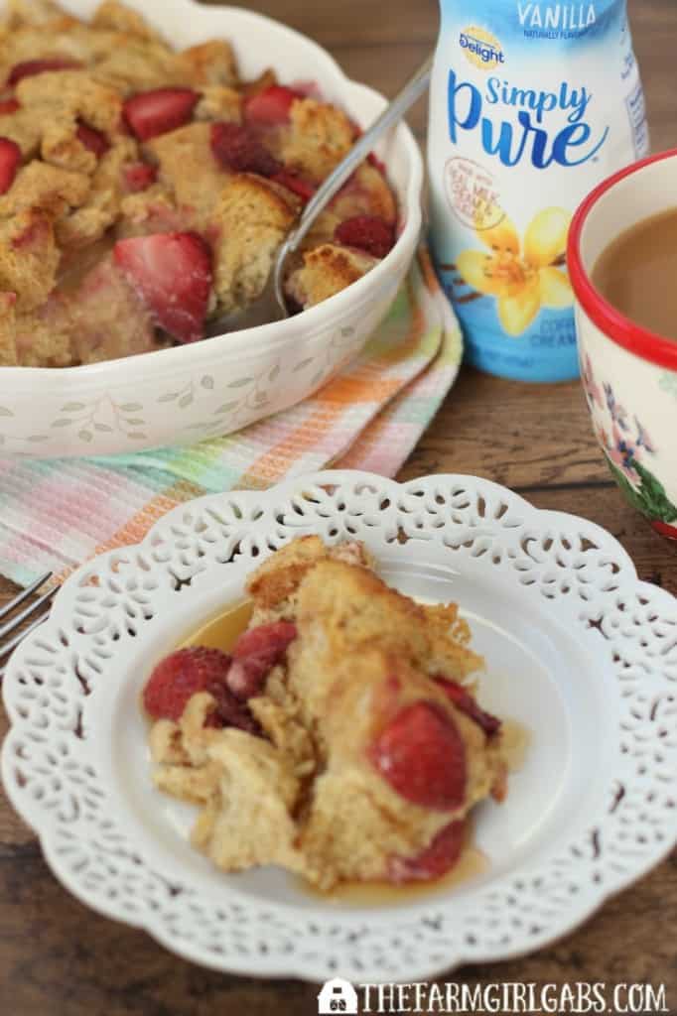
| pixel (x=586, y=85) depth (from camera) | 67 centimetres. |
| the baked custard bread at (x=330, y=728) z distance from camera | 56 centimetres. |
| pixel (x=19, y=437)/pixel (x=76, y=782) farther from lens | Pixel (x=19, y=437). |
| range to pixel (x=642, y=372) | 61 centimetres. |
